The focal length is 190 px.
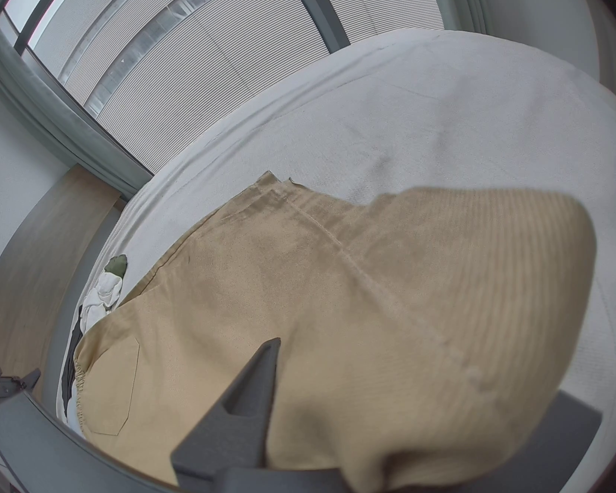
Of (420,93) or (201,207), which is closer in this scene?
(420,93)

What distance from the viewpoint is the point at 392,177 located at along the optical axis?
0.140 m

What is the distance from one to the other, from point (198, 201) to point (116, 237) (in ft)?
2.336

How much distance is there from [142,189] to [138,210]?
0.497 m

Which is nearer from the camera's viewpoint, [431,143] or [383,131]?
[431,143]

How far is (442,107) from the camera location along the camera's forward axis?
0.157m

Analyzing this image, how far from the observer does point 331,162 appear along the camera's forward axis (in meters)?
0.185

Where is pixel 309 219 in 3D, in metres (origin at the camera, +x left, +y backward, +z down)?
(-0.001, -0.140, -0.020)

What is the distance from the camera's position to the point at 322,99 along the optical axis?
0.298 meters

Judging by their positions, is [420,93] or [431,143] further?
[420,93]

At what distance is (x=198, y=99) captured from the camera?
78.5cm

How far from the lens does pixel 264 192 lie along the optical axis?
18.9cm

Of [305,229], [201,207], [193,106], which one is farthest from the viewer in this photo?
[193,106]

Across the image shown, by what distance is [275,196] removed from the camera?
7.00 inches

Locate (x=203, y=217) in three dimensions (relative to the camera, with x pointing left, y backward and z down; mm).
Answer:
(151, -253, -41)

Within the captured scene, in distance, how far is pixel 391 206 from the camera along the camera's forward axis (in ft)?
0.404

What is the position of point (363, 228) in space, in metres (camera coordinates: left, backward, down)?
(-0.035, -0.120, -0.012)

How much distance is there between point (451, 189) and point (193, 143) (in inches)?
38.67

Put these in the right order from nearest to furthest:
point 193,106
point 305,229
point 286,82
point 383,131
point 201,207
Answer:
point 305,229
point 383,131
point 201,207
point 286,82
point 193,106

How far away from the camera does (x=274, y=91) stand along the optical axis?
1.850 feet

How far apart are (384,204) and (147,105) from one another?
1341 mm

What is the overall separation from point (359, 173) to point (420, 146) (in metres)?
0.060

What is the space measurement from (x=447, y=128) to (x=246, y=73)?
109.8 centimetres
